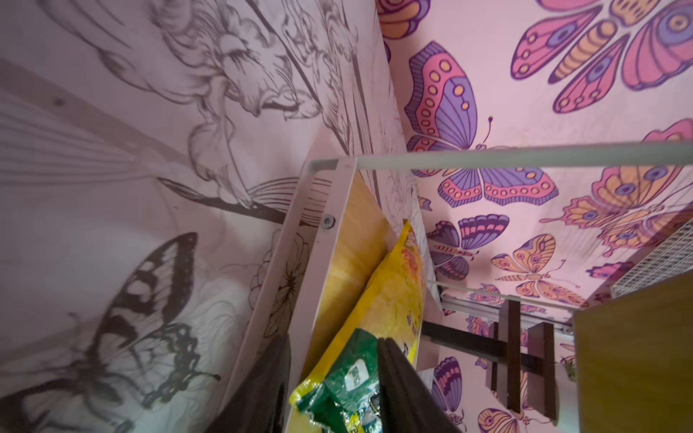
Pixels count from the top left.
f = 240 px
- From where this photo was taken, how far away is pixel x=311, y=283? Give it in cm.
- Pixel x=311, y=283 sits about 11.2 centimeters away.
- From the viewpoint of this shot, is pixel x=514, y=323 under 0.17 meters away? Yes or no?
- No
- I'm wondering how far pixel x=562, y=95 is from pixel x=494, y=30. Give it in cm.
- 10.9 centimeters
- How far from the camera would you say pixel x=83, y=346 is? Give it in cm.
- About 6.8 centimeters.
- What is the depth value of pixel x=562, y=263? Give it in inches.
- Pixel x=562, y=263 sits about 21.0 inches away.
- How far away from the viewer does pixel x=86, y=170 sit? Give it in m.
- Roughly 0.066 meters.
